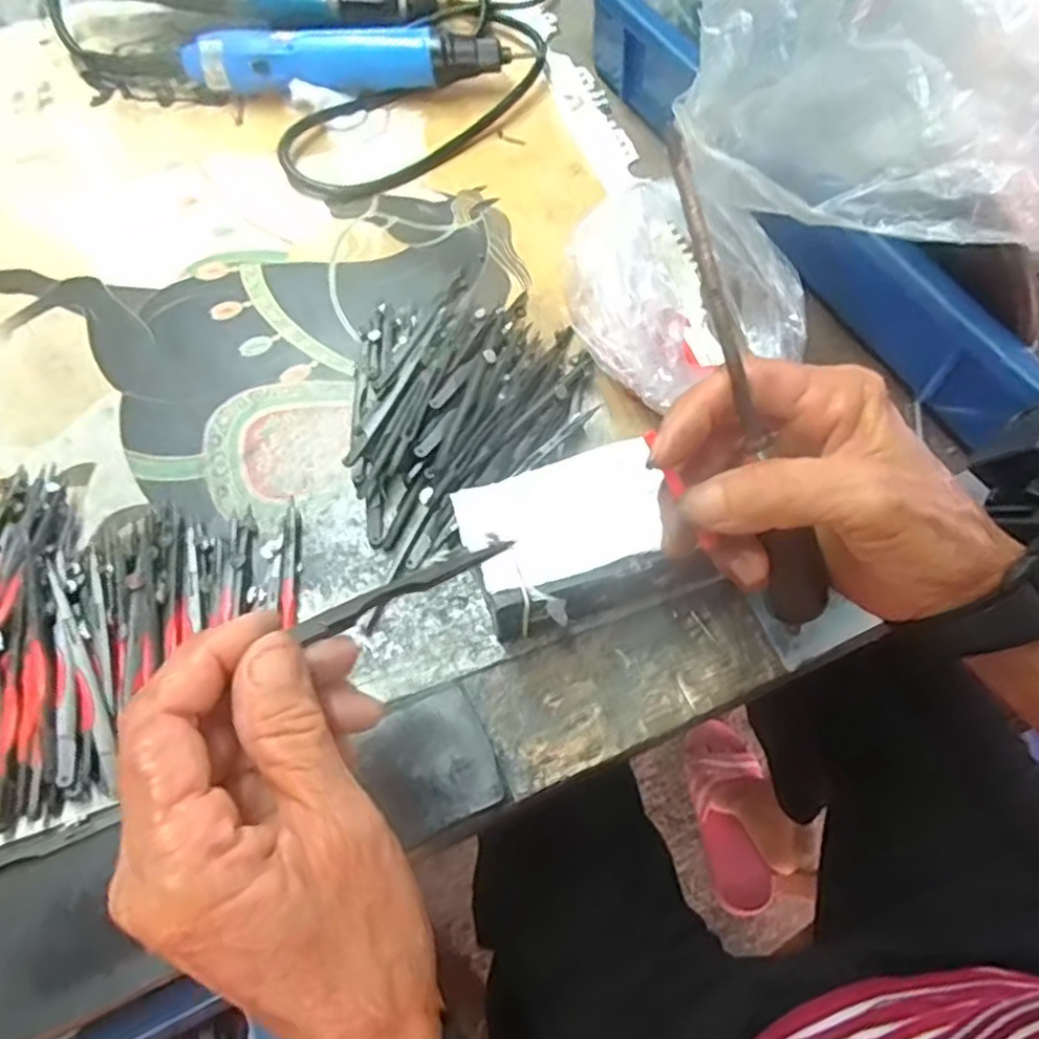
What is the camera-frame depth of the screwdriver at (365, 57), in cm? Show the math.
Edge pixels: (182, 66), (509, 59)
Physical size across the view ≈ 21.8 cm
Size in pixels = √((509 - 182)² + (66 - 59)²) = 327 px
Focal length ≈ 750 px
Depth = focal length × physical size / size in pixels = 750 × 21.8 / 327 = 50.0 cm
